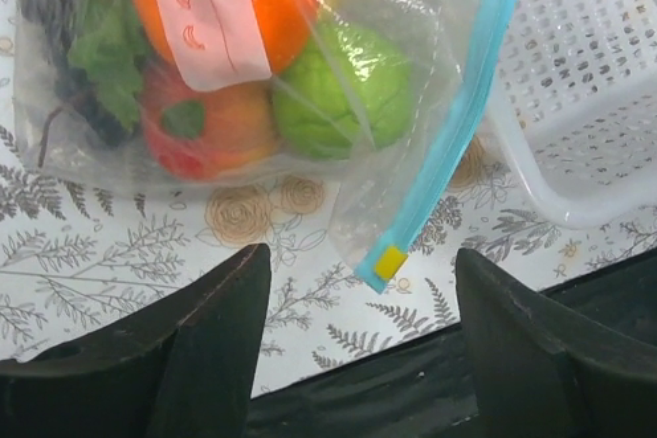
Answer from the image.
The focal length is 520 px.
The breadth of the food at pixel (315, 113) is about 5.7 centimetres.
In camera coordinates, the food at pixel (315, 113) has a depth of 22.3 centimetres.
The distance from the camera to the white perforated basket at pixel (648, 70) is 38.2 centimetres.
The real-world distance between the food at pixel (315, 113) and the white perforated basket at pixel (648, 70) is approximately 28.6 centimetres.
